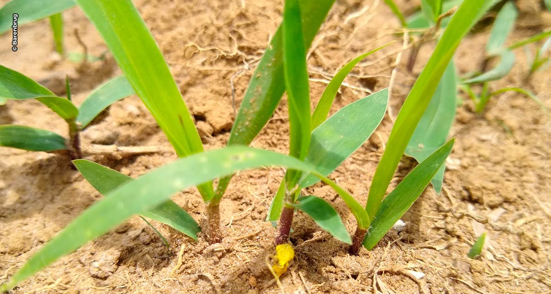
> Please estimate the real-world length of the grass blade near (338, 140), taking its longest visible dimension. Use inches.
Best guess, 1.9 in.
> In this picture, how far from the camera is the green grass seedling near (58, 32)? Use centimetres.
Somewhere near 18.9 cm.
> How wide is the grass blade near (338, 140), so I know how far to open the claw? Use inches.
About 0.4 in.
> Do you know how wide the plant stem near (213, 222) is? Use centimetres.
Somewhere near 0.4 cm.
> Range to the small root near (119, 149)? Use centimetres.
Its depth is about 15.9 cm.
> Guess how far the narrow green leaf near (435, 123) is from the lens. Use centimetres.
Depth: 16.2 cm.
